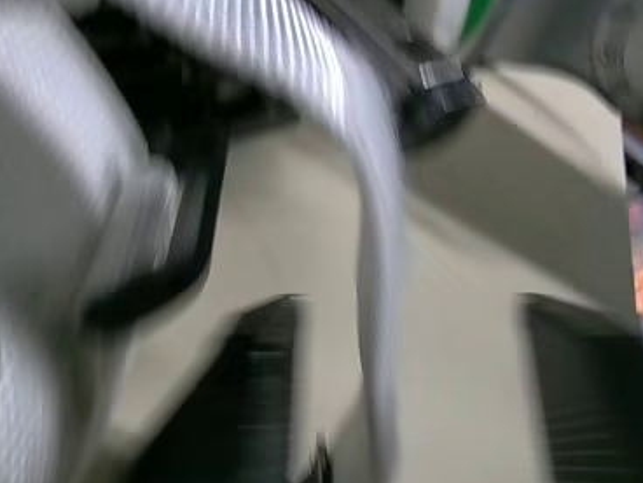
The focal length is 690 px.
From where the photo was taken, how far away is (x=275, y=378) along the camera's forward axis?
76 mm

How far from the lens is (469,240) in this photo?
20.8cm

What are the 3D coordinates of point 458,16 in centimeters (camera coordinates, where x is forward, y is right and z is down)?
(14.2, 2.8, -4.6)

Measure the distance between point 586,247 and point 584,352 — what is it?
178 mm

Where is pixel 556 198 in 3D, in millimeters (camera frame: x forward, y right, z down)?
(250, 87, -16)

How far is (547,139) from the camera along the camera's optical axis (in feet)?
0.890

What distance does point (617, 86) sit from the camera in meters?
0.191

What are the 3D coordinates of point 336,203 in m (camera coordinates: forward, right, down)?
(0.187, 0.004, -0.010)

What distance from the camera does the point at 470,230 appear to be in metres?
0.212

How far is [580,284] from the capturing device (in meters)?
0.228

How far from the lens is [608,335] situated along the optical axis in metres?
0.080

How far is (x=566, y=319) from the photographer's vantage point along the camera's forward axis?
0.087 meters

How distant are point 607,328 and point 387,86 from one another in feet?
0.151

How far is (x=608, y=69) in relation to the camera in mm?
188
